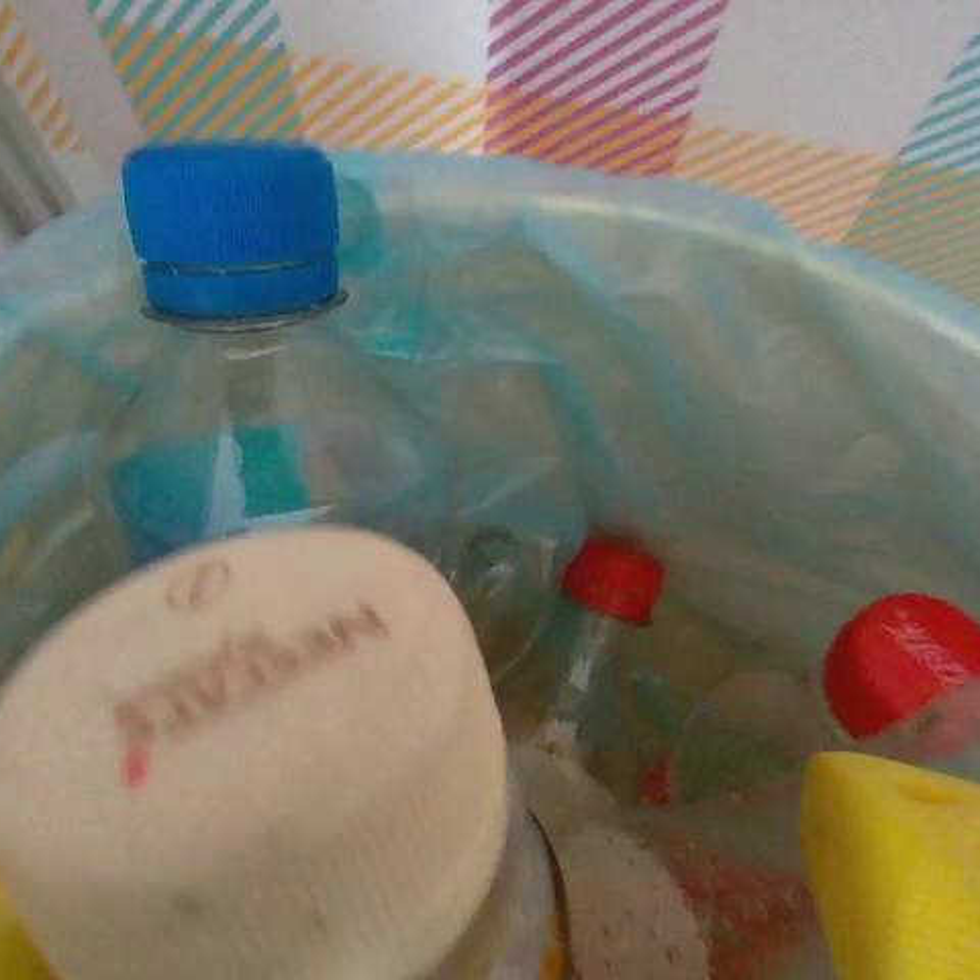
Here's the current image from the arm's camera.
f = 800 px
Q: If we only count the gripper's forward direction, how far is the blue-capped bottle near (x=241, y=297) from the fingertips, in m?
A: around 0.055 metres
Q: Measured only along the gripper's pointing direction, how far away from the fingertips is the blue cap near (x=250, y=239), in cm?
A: around 5.6 centimetres
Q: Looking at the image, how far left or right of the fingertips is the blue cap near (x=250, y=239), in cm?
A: 3.7 centimetres left
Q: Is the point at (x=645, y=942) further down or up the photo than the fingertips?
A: down
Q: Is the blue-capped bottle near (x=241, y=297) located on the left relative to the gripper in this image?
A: yes
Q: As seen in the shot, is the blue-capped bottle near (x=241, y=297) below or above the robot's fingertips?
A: above
